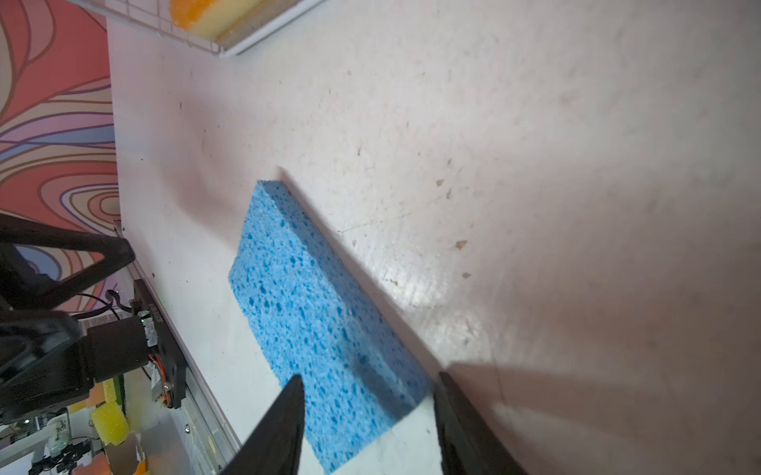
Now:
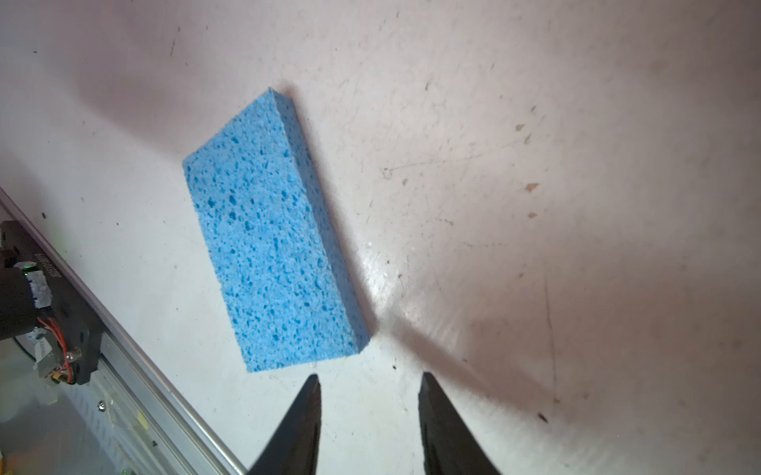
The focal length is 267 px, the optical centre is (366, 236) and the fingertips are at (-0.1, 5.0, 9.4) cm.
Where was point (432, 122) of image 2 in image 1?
[367, 184]
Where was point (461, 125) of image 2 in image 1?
[390, 185]
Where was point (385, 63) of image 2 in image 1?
[326, 135]
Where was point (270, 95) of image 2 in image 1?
[261, 184]
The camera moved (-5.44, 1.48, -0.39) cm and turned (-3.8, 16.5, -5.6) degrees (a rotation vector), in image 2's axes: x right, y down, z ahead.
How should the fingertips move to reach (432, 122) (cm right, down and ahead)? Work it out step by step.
Match in image 1: (367, 184)
Lens distortion: small
Corrected for the turn = (367, 184) rotated by (3.8, -16.5, 5.6) degrees = (294, 159)
Disparity in x = 294 - 432 = -138 px
Pixels from centre = 294 - 366 = -72 px
Depth = (focal length * move right - pixels from centre * move ahead) / disparity = (267 * (-5.44) - (-72) * (-0.39)) / (-138) = (-1452.48 - 28.08) / (-138) = -1480.56 / (-138) = 10.7 cm
Right of the camera ≈ 2.7 cm
Down from the camera ≈ -4.3 cm
From the fingertips = (right, down, depth) - fingertips = (2.7, -4.3, 10.7) - (-0.1, 5.0, 9.4) = (2.8, -9.3, 1.3) cm
Between the fingers? no
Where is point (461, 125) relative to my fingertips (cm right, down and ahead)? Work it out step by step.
Match in image 1: (390, 185)
Lens distortion: small
Corrected for the turn = (390, 185) rotated by (3.8, -16.5, 5.6) degrees = (318, 164)
Disparity in x = 318 - 461 = -143 px
Pixels from centre = 318 - 366 = -48 px
Depth = (focal length * move right - pixels from centre * move ahead) / disparity = (267 * (-5.44) - (-48) * (-0.39)) / (-143) = (-1452.48 - 18.72) / (-143) = -1471.2 / (-143) = 10.3 cm
Right of the camera ≈ 3.7 cm
Down from the camera ≈ -4.0 cm
From the fingertips = (right, down, depth) - fingertips = (3.7, -4.0, 10.3) - (-0.1, 5.0, 9.4) = (3.8, -9.0, 0.9) cm
Between the fingers? no
